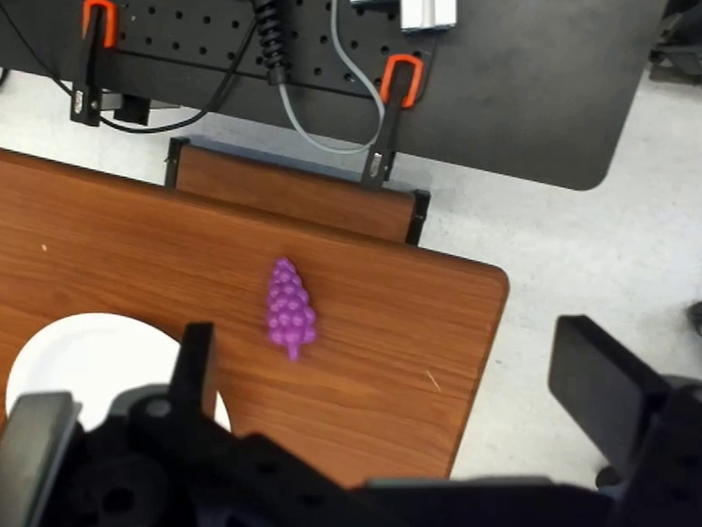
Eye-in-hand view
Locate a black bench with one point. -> column 500, row 93
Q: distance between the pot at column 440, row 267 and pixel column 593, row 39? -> I can't spot any pot.
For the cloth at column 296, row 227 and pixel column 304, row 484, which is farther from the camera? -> No cloth in view, so I can't say.
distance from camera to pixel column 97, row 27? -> Around 0.503 metres.
